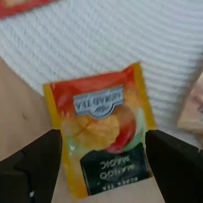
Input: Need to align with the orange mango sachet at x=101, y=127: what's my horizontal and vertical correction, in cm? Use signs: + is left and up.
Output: [0.1, 0.2]
